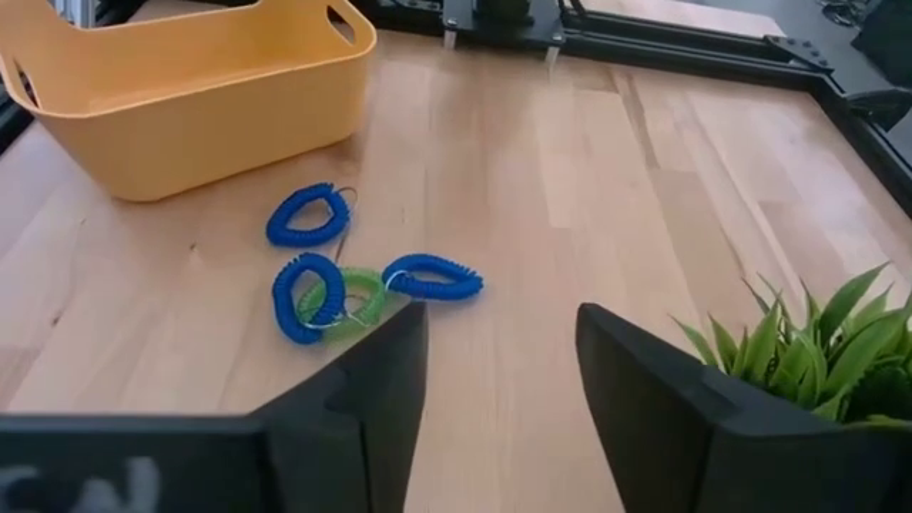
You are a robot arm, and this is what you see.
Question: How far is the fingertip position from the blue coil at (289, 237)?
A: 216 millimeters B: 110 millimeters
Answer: A

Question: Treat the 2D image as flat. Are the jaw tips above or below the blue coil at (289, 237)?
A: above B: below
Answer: B

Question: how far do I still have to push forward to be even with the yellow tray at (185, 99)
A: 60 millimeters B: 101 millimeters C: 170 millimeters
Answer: C

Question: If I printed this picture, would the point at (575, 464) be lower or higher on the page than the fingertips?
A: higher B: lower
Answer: B

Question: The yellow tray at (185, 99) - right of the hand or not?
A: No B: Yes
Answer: A

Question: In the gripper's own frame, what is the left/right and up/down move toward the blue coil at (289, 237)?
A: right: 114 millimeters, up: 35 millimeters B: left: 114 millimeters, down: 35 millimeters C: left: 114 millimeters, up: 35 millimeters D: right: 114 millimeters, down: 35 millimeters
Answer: B

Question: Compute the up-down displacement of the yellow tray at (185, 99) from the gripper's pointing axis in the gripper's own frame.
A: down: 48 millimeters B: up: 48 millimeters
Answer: B

